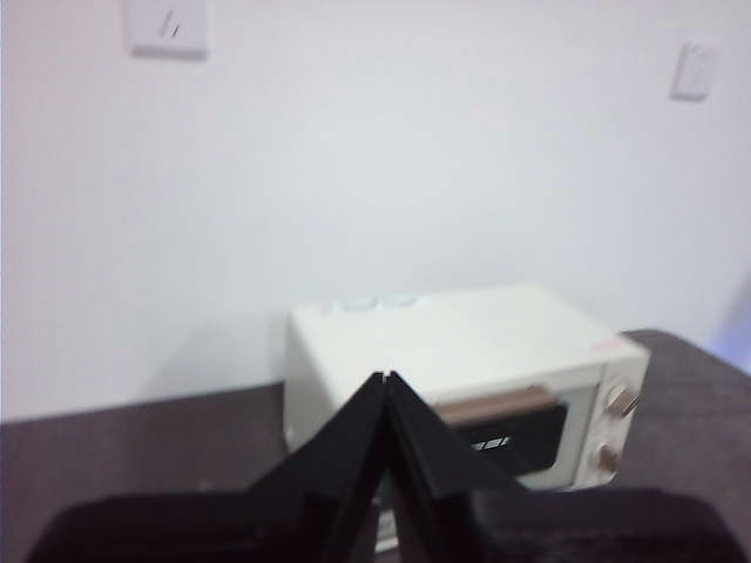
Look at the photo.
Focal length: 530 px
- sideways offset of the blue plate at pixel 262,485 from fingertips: blue plate not found
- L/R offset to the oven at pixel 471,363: 0.087 m right
